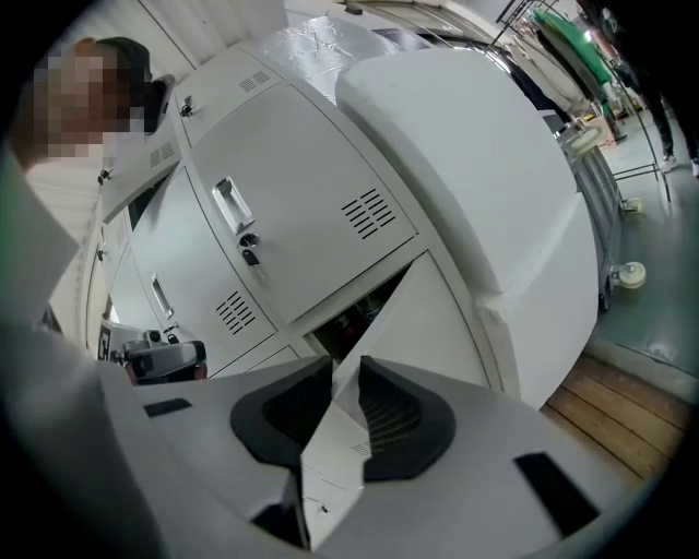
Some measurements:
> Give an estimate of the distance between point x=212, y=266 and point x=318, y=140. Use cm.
29.7 cm
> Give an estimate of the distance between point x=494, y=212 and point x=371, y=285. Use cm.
24.1 cm
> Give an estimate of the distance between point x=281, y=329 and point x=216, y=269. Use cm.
16.4 cm
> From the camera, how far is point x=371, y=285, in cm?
26.2 cm
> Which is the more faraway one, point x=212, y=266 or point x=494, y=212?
point x=212, y=266
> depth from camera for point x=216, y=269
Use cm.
25.5 cm
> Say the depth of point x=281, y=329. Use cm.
26.9 cm
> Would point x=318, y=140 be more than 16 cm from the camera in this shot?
yes
